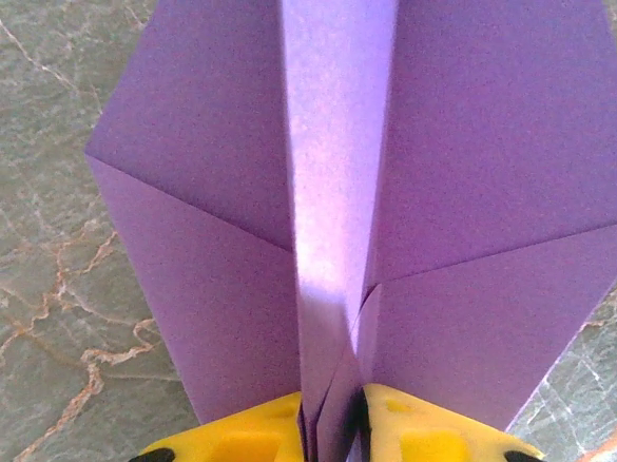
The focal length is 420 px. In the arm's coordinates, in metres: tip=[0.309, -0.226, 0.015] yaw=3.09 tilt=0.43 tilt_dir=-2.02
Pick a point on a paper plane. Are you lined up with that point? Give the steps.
Paper plane: at (475, 211)
Going straight down, the gripper lands at: (337, 407)
Error right in the picture ≈ 0.029 m
Error up in the picture ≈ 0.044 m
Picture right, in the arm's axes = (cos(yaw), sin(yaw)) = (cos(3.09), sin(3.09)) = (-0.999, 0.052)
Picture up, in the arm's axes = (-sin(yaw), cos(yaw)) = (-0.052, -0.999)
Move = error right * picture right + error up * picture up = 0.029 * (-0.999, 0.052) + 0.044 * (-0.052, -0.999) = (-0.031, -0.042) m
Goal = tip + move = (0.309, -0.226) + (-0.031, -0.042) = (0.278, -0.268) m
Distance to move = sqrt((-0.031)^2 + (-0.042)^2) = 0.052 m
Lined up (within 0.02 m)? 0.052 >= 0.02, so no
